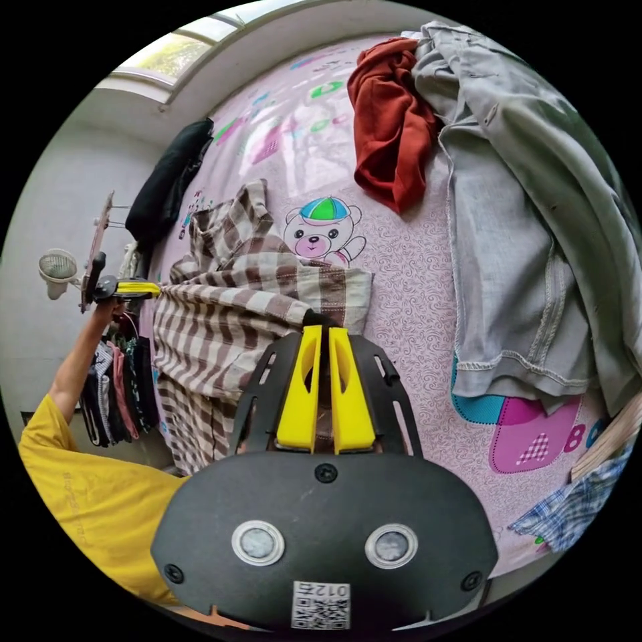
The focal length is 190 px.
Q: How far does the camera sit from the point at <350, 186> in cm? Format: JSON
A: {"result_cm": 19.8}
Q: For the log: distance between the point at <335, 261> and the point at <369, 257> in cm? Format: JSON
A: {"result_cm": 4.0}
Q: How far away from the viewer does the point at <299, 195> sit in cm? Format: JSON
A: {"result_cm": 23.4}
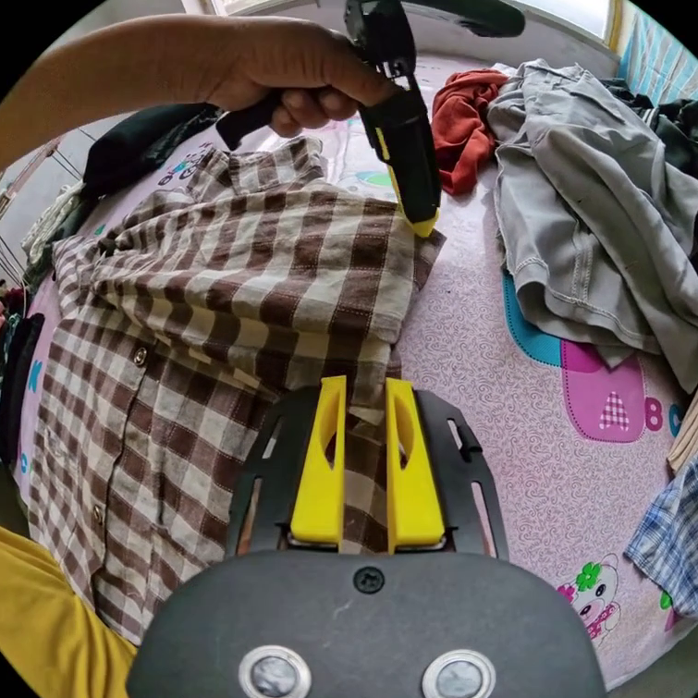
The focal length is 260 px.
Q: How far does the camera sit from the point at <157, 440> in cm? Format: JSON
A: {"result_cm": 20.1}
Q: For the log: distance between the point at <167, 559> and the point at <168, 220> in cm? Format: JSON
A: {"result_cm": 41.5}
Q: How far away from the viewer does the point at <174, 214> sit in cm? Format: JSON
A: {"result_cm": 29.8}
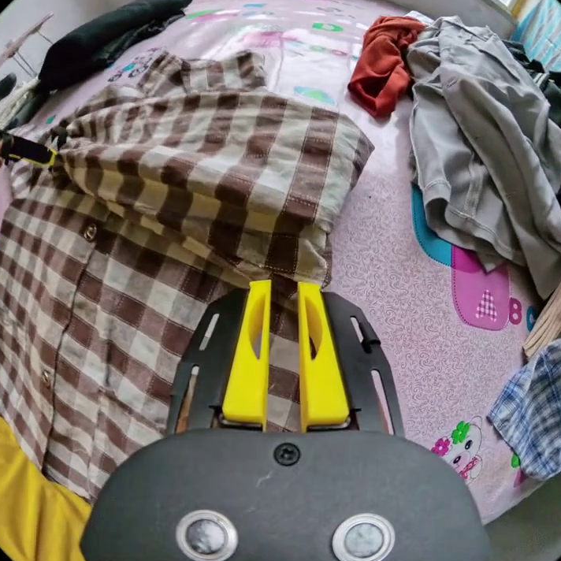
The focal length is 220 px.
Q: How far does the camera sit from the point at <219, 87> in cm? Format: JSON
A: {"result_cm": 24.0}
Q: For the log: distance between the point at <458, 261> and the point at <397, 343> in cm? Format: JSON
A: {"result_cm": 13.4}
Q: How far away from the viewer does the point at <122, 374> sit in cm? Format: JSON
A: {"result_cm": 17.9}
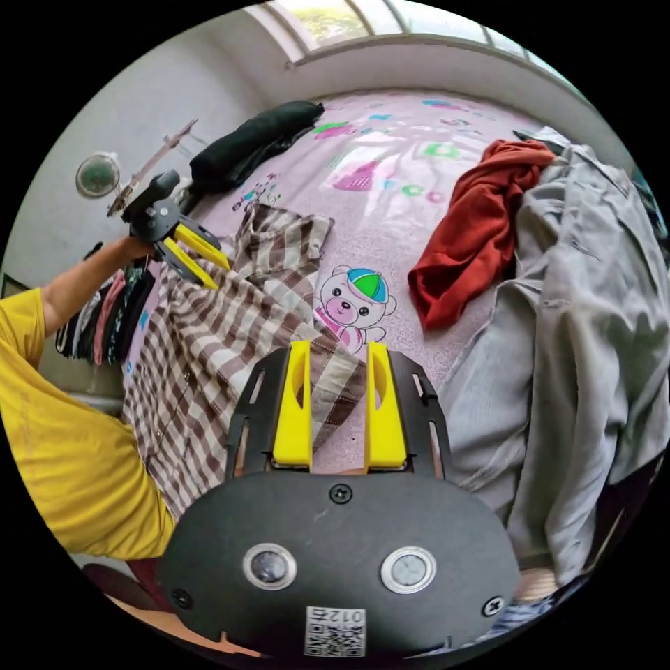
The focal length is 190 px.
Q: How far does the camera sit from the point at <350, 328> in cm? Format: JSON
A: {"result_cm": 25.0}
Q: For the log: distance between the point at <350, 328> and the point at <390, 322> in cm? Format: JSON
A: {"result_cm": 5.1}
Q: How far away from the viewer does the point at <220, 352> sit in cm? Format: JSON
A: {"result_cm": 25.9}
